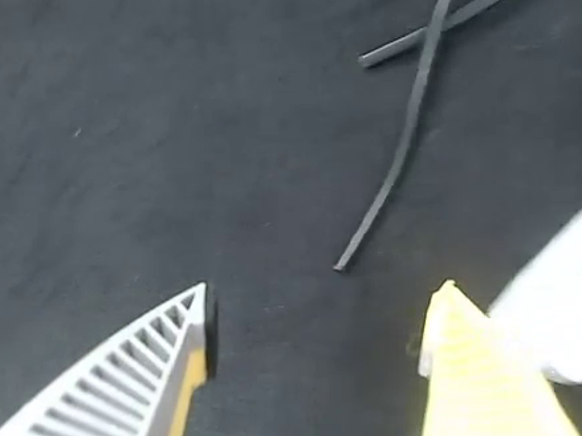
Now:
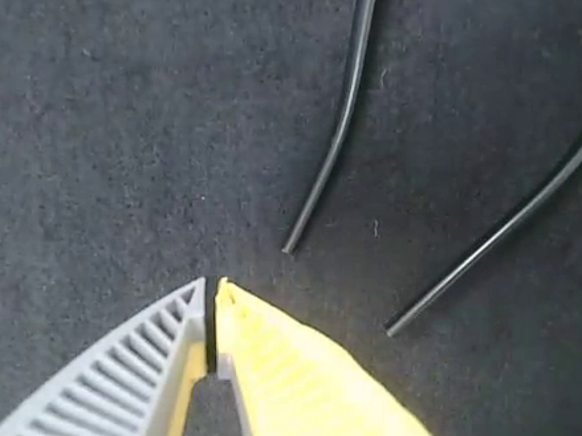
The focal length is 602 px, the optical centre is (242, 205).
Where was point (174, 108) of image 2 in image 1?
[260, 146]
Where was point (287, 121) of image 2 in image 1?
[349, 164]
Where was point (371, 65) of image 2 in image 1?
[421, 129]
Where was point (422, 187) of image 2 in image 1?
[460, 227]
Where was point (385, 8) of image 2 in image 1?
[433, 89]
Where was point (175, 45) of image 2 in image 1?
[267, 102]
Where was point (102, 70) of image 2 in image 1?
[209, 115]
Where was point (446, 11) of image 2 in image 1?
[481, 95]
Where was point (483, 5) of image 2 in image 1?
[511, 93]
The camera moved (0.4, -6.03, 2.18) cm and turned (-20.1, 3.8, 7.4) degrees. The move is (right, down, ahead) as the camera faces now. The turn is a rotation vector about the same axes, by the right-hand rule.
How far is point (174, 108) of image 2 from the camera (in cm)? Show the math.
Same point in image 1: (260, 146)
Lens distortion: small
Without the rotation = (260, 146) rotated by (20.1, -3.8, -7.4) degrees = (196, -84)
Shift in y = -84 − 108 = -192 px
Pixels from centre = -84 − 205 = -289 px
Depth = (focal length × move down − pixels from centre × move ahead) / shift = (602 × (-6.03) − (-289) × 2.18) / (-192) = (-3630.06 − (-630.02)) / (-192) = -3000.04 / (-192) = 15.6 cm
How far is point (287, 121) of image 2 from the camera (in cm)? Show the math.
Same point in image 1: (349, 164)
Lens distortion: small
Without the rotation = (349, 164) rotated by (20.1, -3.8, -7.4) degrees = (295, -74)
Shift in y = -74 − 121 = -195 px
Pixels from centre = -74 − 205 = -279 px
Depth = (focal length × move down − pixels from centre × move ahead) / shift = (602 × (-6.03) − (-279) × 2.18) / (-195) = (-3630.06 − (-608.22)) / (-195) = -3021.84 / (-195) = 15.5 cm
